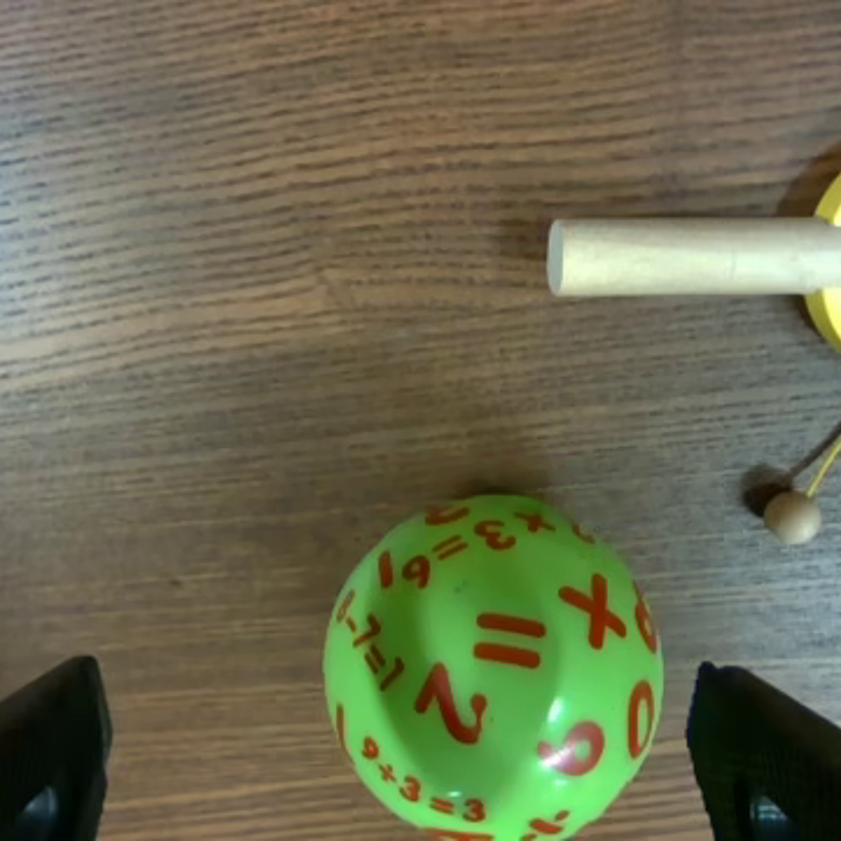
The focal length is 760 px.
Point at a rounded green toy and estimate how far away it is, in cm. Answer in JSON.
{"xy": [496, 666], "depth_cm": 12.0}
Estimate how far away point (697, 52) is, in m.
0.148
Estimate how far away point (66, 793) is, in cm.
8.2
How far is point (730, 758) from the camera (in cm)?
8.7
